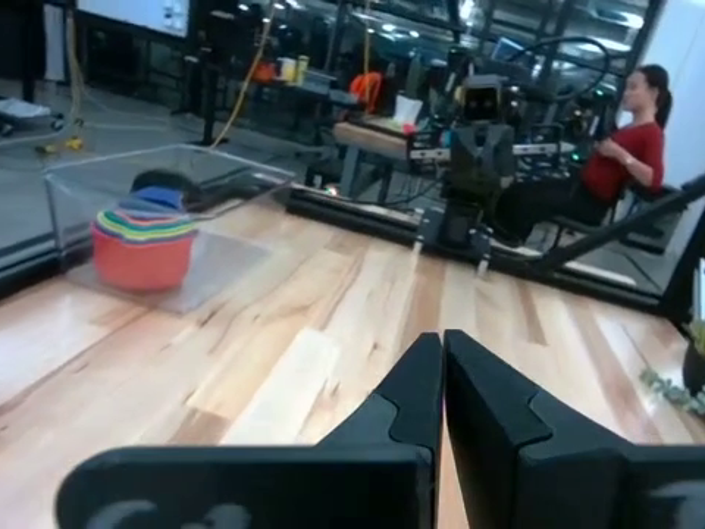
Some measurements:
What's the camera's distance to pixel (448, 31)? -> 3403 mm
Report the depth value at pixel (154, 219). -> 429 mm
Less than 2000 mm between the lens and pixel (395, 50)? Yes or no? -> no
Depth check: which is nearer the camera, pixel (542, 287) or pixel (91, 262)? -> pixel (91, 262)
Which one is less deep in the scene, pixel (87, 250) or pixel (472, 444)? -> pixel (472, 444)
